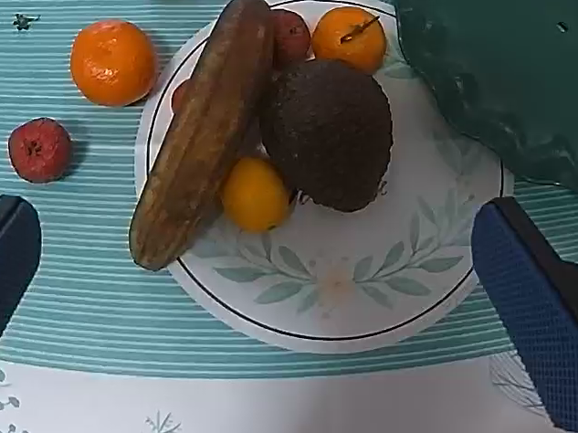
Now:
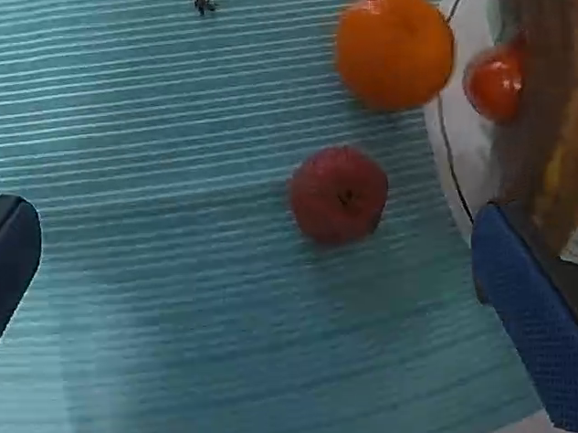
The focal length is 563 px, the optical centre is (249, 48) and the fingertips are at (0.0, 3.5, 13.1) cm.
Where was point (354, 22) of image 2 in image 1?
[81, 41]
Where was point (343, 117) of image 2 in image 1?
[82, 109]
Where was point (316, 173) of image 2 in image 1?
[21, 132]
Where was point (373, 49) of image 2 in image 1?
[86, 60]
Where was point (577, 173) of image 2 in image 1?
[183, 164]
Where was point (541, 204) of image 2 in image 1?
[154, 183]
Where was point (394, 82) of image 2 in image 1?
[97, 85]
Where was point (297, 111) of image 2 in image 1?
[56, 99]
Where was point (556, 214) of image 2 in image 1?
[161, 194]
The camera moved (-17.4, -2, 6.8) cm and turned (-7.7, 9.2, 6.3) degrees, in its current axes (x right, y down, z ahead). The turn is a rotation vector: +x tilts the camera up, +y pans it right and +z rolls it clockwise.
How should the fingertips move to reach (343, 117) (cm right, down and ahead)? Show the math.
Match in image 1: (82, 109)
Lens distortion: small
Corrected for the turn = (82, 109) rotated by (7.7, -9.2, -6.3) degrees = (-16, 59)
Disparity in x = -16 - 343 = -359 px
Pixels from centre = -16 - 249 = -265 px
Depth = (focal length * move right - pixels from centre * move ahead) / disparity = (563 * (-17.4) - (-265) * 6.8) / (-359) = (-9796.2 - (-1802)) / (-359) = -7994.2 / (-359) = 22.3 cm
Right of the camera = (x - centre x) * depth / focal length = (343 - 249) * 22.3 / 563 = 3.7 cm
Down from the camera = (y - centre y) * depth / focal length = (117 - 48) * 22.3 / 563 = 2.7 cm
Offset = (right, down, depth) - fingertips = (3.7, 2.7, 22.3) - (0.0, 3.5, 13.1) = (3.7, -0.8, 9.2) cm
Is that point where the fingertips would close? no
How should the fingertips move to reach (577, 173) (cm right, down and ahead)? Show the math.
Match in image 1: (183, 164)
Lens distortion: too large to triangulate
Depth ~ 16.6 cm
Right of the camera ~ 11.2 cm
Down from the camera ~ 4.3 cm
Offset = (right, down, depth) - fingertips = (11.2, 4.3, 16.6) - (0.0, 3.5, 13.1) = (11.2, 0.8, 3.5) cm
Is that point where the fingertips would close? no
